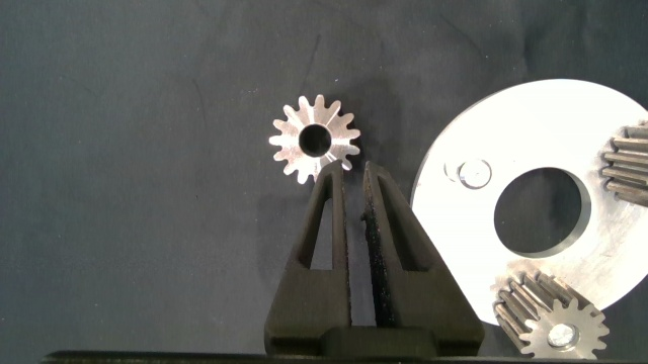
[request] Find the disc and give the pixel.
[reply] (548, 120)
